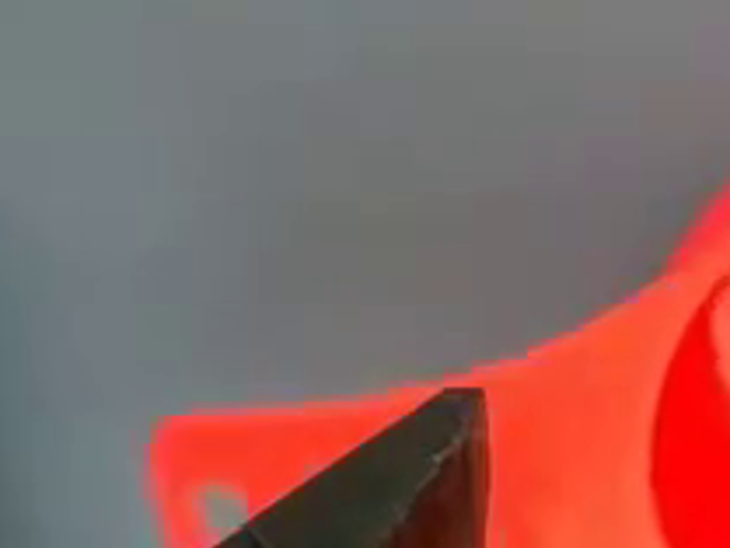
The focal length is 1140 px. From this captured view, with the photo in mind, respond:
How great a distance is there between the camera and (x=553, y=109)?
18.0 centimetres

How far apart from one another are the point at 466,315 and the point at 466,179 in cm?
2.3

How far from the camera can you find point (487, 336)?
192 mm

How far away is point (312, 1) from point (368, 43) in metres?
0.011

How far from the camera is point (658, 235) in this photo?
18.0 centimetres

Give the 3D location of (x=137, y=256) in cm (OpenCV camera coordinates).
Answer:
(-3.7, -0.3, 20.6)

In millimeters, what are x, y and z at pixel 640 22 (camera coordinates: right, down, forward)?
(42, -39, 172)

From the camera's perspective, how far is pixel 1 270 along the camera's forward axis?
8.36 inches

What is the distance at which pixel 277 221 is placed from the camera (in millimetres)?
198

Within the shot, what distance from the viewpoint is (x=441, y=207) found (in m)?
0.189

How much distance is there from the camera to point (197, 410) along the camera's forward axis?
0.692 feet

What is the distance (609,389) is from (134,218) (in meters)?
0.099

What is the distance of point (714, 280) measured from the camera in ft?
0.422

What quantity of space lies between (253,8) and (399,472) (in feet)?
0.383

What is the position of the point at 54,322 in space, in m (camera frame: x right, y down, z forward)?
(-0.052, 0.008, 0.214)

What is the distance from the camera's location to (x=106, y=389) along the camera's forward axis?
0.706ft
